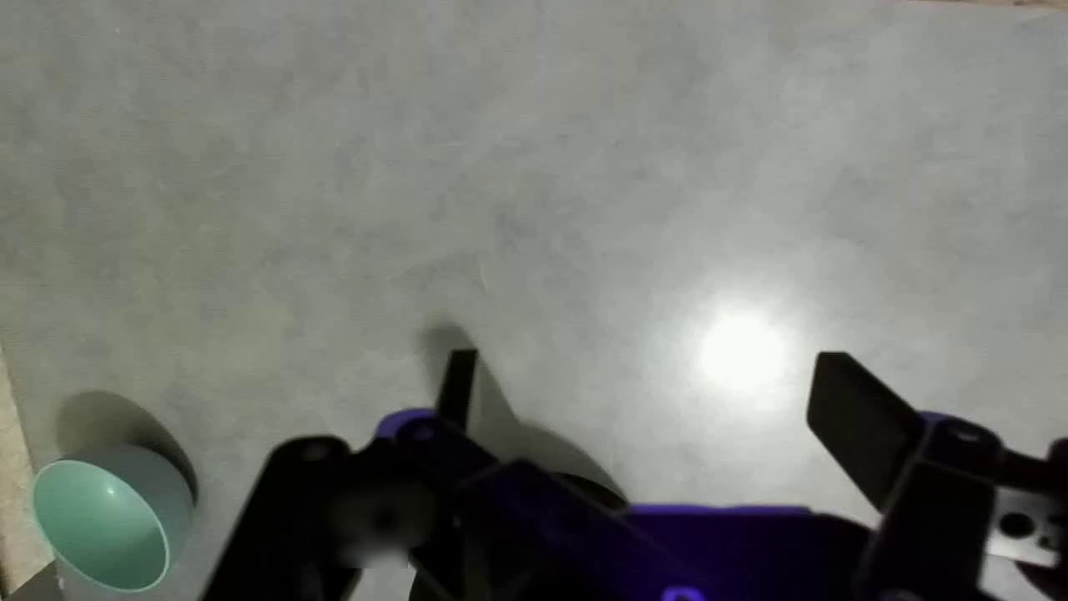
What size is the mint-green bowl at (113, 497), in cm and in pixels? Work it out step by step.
Actual size ≈ 14.4 cm
Opposite edges: (42, 469), (179, 549)
Size in the image = √((179 - 42)² + (549 - 469)²) = 159 px
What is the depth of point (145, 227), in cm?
53.2
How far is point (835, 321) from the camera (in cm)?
43.4
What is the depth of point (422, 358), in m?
0.517
